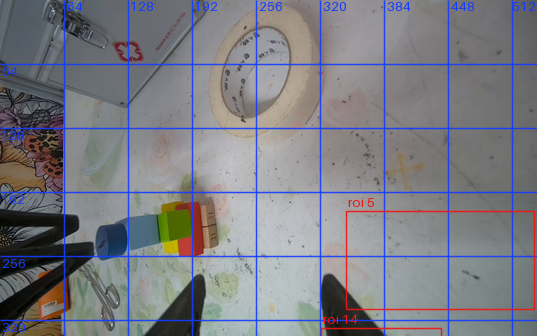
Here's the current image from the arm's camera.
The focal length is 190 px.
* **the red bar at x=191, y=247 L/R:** Left.
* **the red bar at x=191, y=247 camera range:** 223 mm.
